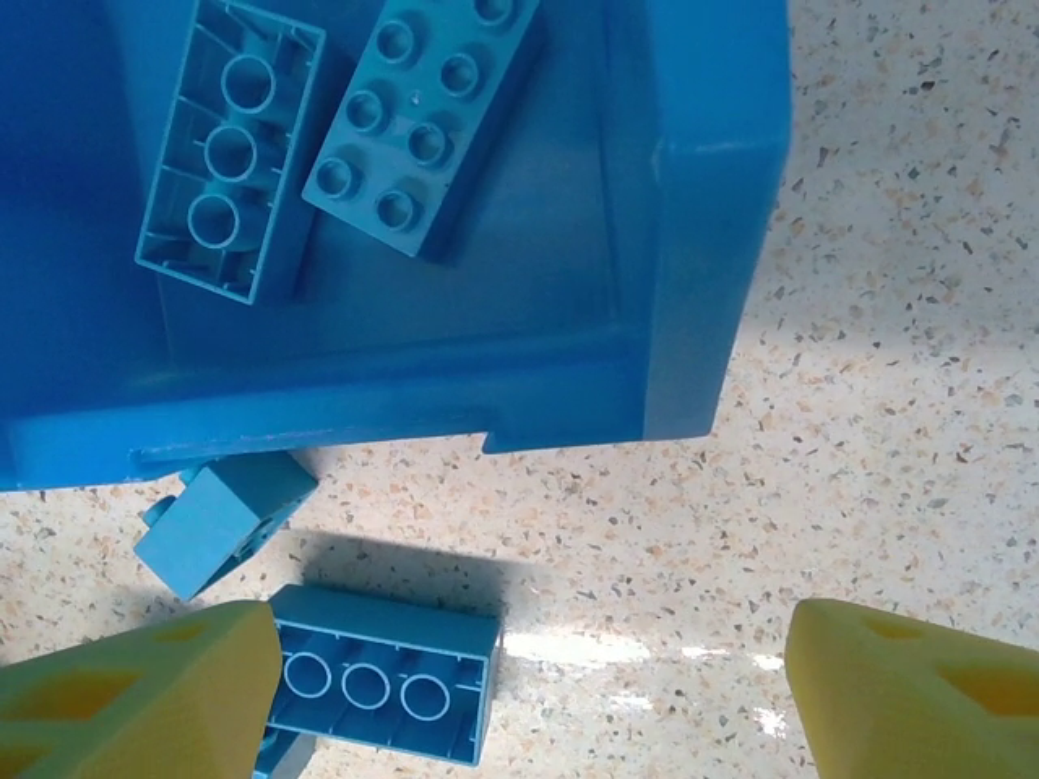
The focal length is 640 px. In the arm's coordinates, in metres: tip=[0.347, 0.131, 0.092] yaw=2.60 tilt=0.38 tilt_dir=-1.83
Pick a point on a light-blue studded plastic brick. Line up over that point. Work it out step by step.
Light-blue studded plastic brick: at (380, 672)
Spot straight below the gripper: (563, 495)
Gap right in the image ≈ -0.045 m
Gap up in the image ≈ -0.042 m
Image right, in the arm's axes = (cos(yaw), sin(yaw)) = (cos(2.60), sin(2.60)) = (-0.857, 0.516)
Image up, in the arm's axes = (-sin(yaw), cos(yaw)) = (-0.516, -0.857)
Move = gap right · image right + gap up · image up = -0.045 · (-0.857, 0.516) + (-0.042) · (-0.516, -0.857) = (0.060, 0.013) m
Goal = tip + move = (0.347, 0.131) + (0.060, 0.013) = (0.407, 0.144) m
Length of the move = √(0.060² + 0.013²) = 0.061 m
Lined up already (within 0.02 m)? 0.061 ≥ 0.02, so no
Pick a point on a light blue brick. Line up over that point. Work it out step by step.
Light blue brick: at (236, 502)
Spot straight below the gripper: (563, 495)
Gap right in the image ≈ -0.076 m
Gap up in the image ≈ 0.004 m
Image right, in the arm's axes = (cos(yaw), sin(yaw)) = (cos(2.60), sin(2.60)) = (-0.857, 0.516)
Image up, in the arm's axes = (-sin(yaw), cos(yaw)) = (-0.516, -0.857)
Move = gap right · image right + gap up · image up = -0.076 · (-0.857, 0.516) + 0.004 · (-0.516, -0.857) = (0.063, -0.043) m
Goal = tip + move = (0.347, 0.131) + (0.063, -0.043) = (0.410, 0.088) m
Length of the move = √(0.063² + (-0.043)²) = 0.076 m
Lined up already (within 0.02 m)? 0.076 ≥ 0.02, so no
